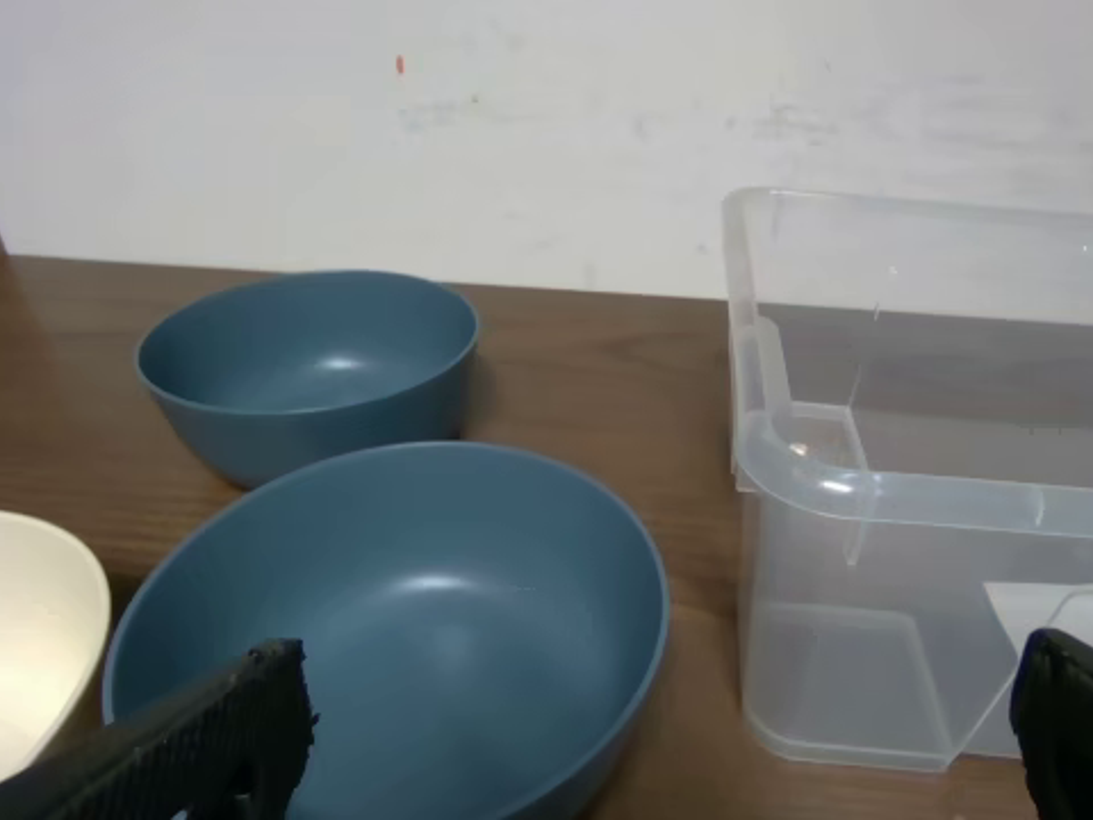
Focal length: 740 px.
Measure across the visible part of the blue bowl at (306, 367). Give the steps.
Actual size ≈ 15.6 cm
Edge pixels: (162, 407), (477, 326)
Apparent size = sqrt((477 - 162)^2 + (407 - 326)^2) = 325 px
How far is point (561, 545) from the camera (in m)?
0.305
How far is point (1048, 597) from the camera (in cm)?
20.8
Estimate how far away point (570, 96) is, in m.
0.533
